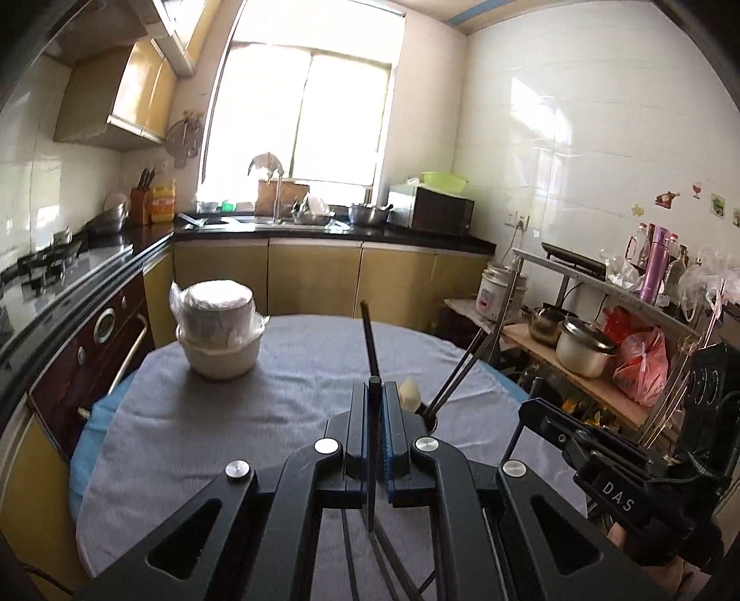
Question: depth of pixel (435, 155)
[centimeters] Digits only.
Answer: 180.5

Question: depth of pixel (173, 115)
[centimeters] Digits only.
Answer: 103.5

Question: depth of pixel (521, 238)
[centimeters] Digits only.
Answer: 140.2

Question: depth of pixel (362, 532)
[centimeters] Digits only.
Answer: 27.0

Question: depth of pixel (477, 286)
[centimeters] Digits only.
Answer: 165.2

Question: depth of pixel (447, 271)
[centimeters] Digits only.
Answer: 153.0

